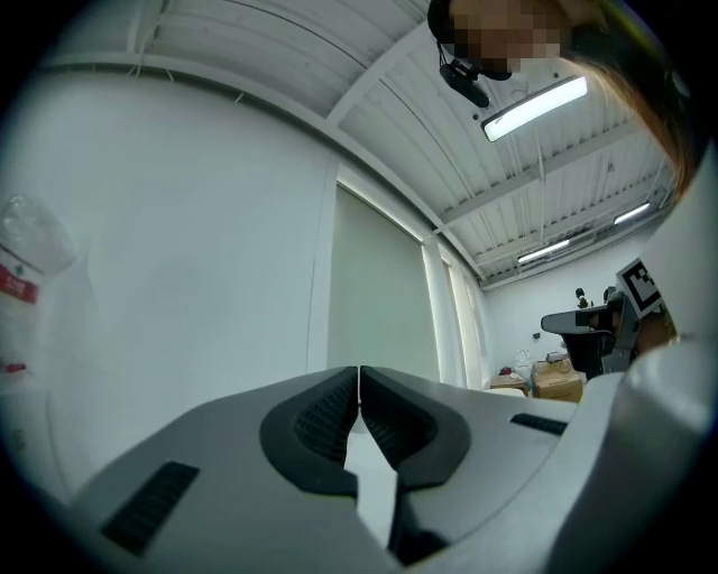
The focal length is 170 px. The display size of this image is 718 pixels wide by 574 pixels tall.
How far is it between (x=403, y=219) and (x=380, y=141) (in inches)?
35.67

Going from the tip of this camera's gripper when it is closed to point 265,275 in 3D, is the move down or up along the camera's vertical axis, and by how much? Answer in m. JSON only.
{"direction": "up", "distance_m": 0.098}

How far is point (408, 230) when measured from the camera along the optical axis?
83.62 inches

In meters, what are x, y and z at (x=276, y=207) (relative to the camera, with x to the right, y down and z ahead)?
(-0.422, -0.402, 0.775)

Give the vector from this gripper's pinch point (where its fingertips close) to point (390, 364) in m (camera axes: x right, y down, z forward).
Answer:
(0.238, 0.552, 1.105)

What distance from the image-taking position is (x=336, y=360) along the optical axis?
3.008 feet

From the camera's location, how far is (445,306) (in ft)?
6.430

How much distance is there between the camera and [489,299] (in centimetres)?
423.8

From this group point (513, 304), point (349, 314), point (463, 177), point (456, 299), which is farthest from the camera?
point (513, 304)

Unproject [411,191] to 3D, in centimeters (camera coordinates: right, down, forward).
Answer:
(58.7, -106.8, 171.2)

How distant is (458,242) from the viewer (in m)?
2.586

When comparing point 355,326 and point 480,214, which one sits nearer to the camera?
point 355,326

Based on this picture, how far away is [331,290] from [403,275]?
3.108 ft

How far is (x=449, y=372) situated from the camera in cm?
169.1

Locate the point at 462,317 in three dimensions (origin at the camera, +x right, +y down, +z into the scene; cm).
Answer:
(179.0, 55.0, 262.8)

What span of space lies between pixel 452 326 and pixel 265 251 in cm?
207.9

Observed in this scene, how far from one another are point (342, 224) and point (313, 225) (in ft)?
1.494

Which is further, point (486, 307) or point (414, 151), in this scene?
point (486, 307)

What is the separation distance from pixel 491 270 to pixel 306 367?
17.081 feet

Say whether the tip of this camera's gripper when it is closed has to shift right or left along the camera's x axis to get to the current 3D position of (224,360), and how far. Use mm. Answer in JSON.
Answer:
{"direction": "left", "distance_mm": 464}

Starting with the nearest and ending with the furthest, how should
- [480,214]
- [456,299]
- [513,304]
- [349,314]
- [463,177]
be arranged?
[349,314], [463,177], [480,214], [456,299], [513,304]

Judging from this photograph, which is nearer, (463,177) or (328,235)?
(328,235)

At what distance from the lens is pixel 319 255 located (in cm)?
87.0

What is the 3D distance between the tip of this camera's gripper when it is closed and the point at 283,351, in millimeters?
618

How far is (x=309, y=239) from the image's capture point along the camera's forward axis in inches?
33.76

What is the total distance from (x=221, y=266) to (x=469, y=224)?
3224mm

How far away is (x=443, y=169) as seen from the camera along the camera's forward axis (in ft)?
5.311
